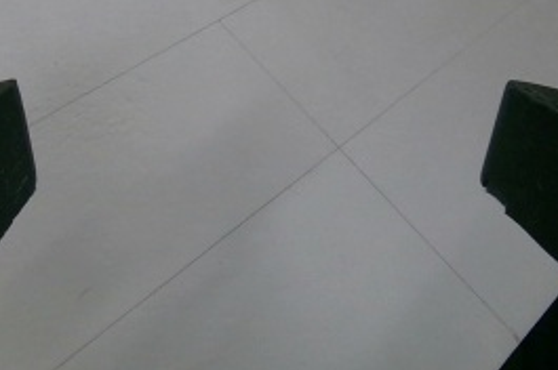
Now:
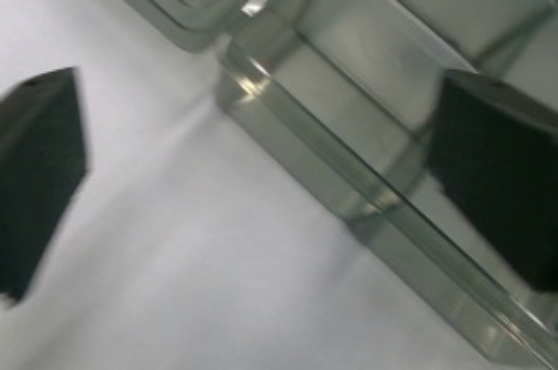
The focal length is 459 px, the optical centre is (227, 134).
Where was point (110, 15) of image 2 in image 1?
out of view
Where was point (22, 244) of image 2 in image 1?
on the gripper
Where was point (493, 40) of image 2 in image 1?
out of view
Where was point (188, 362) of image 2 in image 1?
out of view
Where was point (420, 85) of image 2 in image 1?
out of view
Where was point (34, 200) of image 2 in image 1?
on the gripper
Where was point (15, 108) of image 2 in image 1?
on the gripper
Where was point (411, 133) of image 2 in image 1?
out of view
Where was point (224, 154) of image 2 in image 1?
out of view
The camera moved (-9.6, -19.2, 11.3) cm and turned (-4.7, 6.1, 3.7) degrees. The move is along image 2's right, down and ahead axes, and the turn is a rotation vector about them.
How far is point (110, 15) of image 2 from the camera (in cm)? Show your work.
Match in image 1: out of view, so can't triangulate
Estimated depth ≈ 17.0 cm
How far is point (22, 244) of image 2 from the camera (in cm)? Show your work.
Match in image 1: it moves with the camera, so can't triangulate
Estimated depth ≈ 7.6 cm
